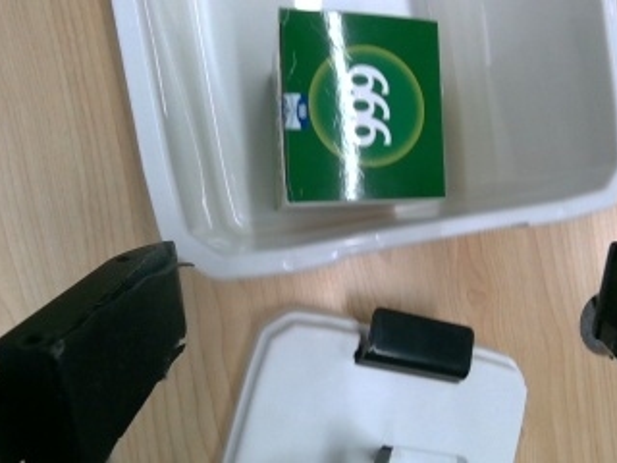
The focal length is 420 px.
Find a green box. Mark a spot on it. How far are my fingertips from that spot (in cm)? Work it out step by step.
Where the fingertips would meet: at (387, 255), depth ≈ 11.2 cm
Green box: at (359, 60), depth ≈ 19.1 cm
Forward = object depth - fingertip depth = 19.1 - 11.2 = 7.9 cm
Right of the fingertips ≈ -0.6 cm
Down from the fingertips ≈ -8.4 cm
Total distance = √(forward² + right² + down²) = √(7.9² + (-0.6)² + (-8.4)²) = 11.5 cm
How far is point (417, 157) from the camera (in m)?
0.198
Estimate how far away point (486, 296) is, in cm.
29.3
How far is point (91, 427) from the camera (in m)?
0.061
